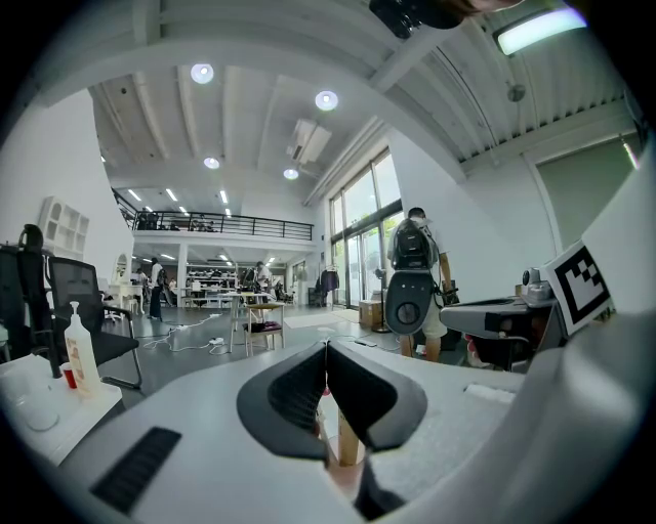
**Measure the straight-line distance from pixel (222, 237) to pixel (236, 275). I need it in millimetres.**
1437 mm

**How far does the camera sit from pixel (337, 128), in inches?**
146 in

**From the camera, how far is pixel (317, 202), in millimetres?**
6251 mm

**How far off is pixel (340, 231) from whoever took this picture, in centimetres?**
519 cm

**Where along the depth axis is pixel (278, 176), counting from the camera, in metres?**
5.89 m

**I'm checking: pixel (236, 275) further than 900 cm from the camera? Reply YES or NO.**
NO

